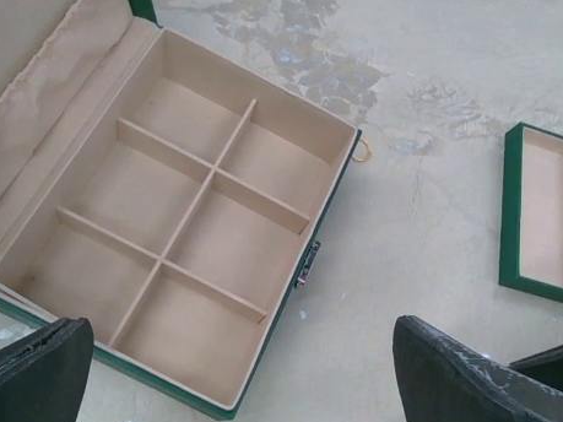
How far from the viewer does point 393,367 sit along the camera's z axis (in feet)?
1.313

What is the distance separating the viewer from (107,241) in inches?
14.40

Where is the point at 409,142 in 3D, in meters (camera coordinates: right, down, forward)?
(0.115, -0.061, 0.484)

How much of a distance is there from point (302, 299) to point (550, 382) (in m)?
0.176

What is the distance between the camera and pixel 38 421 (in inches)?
4.27

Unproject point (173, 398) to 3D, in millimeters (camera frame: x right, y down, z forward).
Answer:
(-72, 125, 344)

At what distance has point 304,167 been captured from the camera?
44.0cm

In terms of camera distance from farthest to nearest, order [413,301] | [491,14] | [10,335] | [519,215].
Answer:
[491,14], [519,215], [413,301], [10,335]

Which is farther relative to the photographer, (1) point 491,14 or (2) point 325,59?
(1) point 491,14

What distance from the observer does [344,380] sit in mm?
387

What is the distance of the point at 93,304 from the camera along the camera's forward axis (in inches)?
14.26

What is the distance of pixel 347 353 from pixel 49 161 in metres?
0.250

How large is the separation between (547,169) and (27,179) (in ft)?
1.482

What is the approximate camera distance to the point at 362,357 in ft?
1.303

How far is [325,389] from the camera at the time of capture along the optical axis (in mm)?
382

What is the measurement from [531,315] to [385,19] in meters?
0.312

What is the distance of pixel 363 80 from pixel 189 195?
0.671 feet

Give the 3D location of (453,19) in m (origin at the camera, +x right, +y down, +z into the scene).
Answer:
(0.177, -0.198, 0.558)

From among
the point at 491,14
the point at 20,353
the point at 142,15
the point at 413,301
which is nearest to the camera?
the point at 20,353

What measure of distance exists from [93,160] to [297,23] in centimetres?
24.0

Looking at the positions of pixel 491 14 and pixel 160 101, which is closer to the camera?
pixel 160 101

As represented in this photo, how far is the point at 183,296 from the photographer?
14.95 inches

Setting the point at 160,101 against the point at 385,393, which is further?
the point at 160,101
